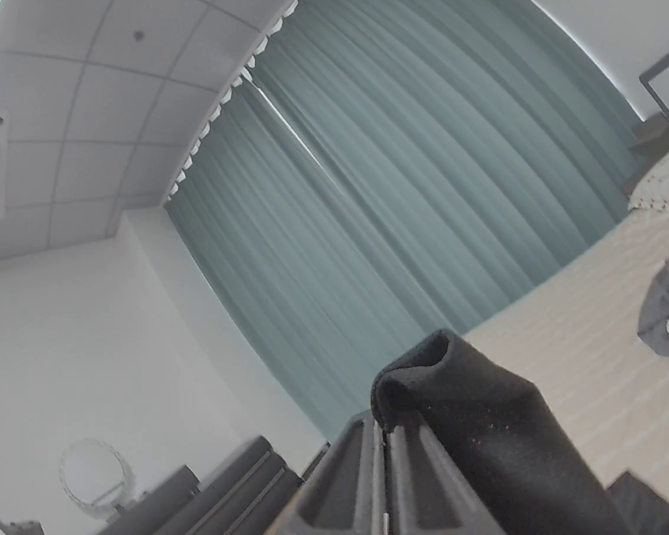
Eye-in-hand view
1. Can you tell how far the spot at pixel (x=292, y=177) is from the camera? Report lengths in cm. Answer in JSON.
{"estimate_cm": 216.4}
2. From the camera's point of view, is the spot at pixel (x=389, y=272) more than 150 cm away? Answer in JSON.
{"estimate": true}
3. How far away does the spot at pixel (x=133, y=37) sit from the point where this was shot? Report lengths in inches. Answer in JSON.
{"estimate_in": 54.8}
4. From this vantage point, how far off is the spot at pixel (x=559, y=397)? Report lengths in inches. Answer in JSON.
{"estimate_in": 23.0}
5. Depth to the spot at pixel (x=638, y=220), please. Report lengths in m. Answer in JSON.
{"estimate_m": 0.872}
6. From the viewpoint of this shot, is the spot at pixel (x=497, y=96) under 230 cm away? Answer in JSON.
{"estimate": true}
